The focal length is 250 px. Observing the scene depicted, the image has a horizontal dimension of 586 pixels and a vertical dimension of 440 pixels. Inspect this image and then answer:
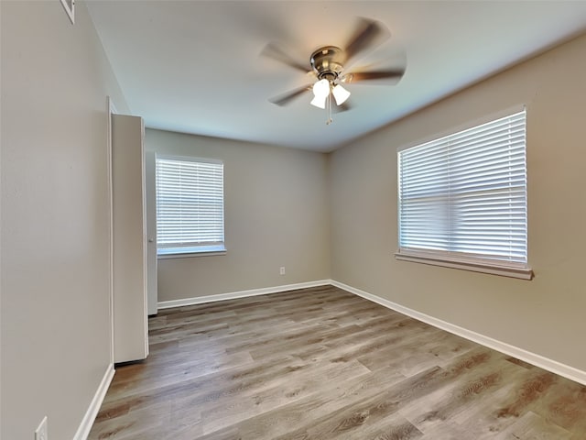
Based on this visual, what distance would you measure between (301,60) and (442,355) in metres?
2.70

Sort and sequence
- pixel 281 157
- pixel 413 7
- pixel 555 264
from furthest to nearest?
pixel 281 157 → pixel 555 264 → pixel 413 7

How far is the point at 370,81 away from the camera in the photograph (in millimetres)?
2008

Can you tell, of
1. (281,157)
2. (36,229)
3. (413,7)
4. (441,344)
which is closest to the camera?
(36,229)

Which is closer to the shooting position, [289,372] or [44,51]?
[44,51]

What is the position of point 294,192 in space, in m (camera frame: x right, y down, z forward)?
(0.02, -0.48, 4.25)

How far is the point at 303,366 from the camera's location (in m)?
1.99

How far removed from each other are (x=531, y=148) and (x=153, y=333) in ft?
12.7

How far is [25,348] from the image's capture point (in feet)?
2.87

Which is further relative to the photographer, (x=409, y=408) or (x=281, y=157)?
(x=281, y=157)

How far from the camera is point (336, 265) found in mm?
4379

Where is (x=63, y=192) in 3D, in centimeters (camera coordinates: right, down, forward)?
(-109, -13, 117)

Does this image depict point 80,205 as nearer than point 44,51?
No

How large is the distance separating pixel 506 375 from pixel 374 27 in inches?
103

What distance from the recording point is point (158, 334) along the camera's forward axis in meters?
2.59

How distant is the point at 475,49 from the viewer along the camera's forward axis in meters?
1.82

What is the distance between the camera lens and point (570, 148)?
178cm

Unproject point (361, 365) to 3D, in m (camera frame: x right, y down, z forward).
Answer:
(0.55, 1.18, 2.00)

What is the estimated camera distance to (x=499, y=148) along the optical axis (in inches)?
85.8

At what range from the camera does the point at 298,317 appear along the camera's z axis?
299 centimetres

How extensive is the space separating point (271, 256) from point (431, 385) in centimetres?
274

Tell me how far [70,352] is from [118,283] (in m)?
0.82

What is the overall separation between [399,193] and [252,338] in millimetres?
2448
